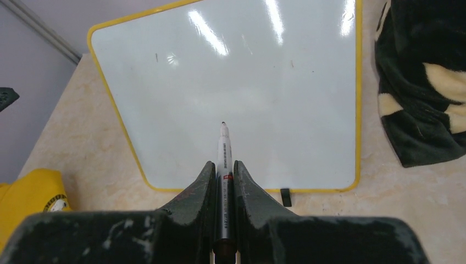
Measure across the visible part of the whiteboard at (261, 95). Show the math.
Real size ≈ 34.2 cm
Edge pixels: (110, 95), (359, 95)
Apparent size = 359 - 110 = 249 px
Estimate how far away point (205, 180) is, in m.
0.109
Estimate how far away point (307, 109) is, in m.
0.296
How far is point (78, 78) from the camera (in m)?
0.748
